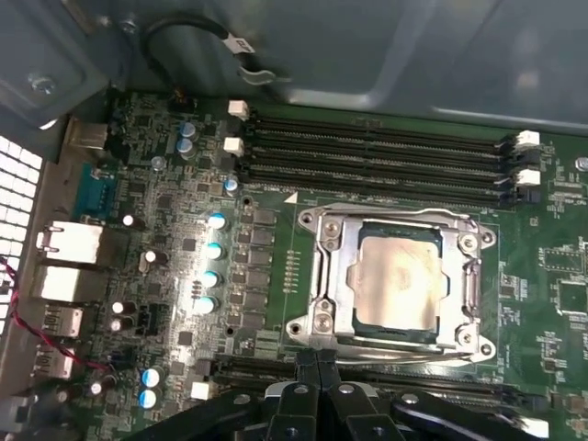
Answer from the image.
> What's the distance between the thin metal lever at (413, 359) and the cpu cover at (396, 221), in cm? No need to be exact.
7 cm.
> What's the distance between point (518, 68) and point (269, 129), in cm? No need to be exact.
12 cm.
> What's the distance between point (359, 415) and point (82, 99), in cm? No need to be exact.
15 cm.
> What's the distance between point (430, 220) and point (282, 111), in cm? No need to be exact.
10 cm.
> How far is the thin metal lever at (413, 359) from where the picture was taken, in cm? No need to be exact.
18 cm.
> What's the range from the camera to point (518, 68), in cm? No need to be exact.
15 cm.
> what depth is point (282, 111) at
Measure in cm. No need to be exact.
20 cm.
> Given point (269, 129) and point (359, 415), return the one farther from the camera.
Point (269, 129).
